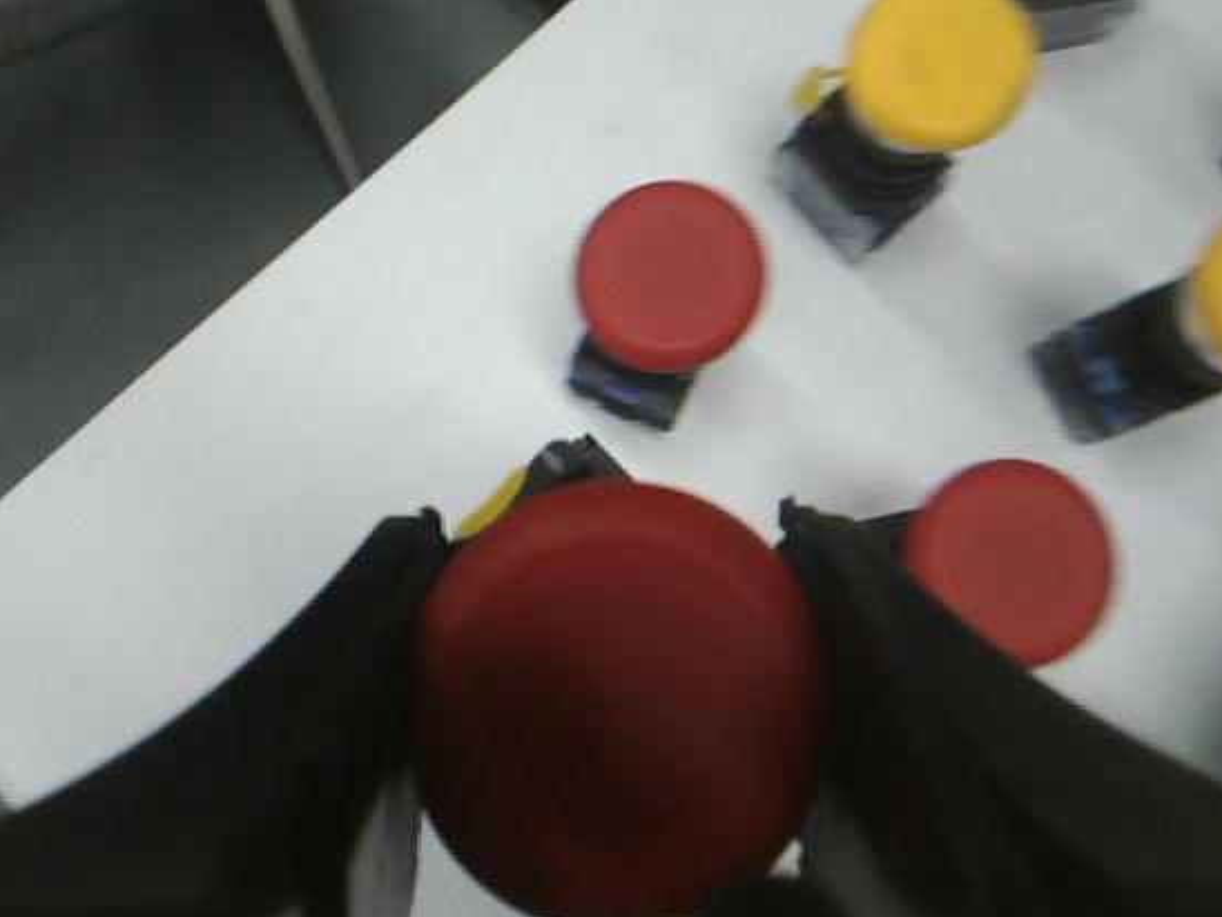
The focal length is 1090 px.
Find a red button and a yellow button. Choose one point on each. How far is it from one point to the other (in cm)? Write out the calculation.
Red button: pixel (672, 271), depth ≈ 21.0 cm
Yellow button: pixel (944, 47), depth ≈ 22.2 cm
Offset in the image plane ≈ 7.2 cm
Depth offset = 22.2 − 21.0 = 1.2 cm
Total distance = √(offset in the image plane² + depth offset²) = √(7.2² + 1.2²) = 7.3 cm
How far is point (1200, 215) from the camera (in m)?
0.296
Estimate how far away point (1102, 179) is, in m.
0.297
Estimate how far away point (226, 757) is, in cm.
7.3
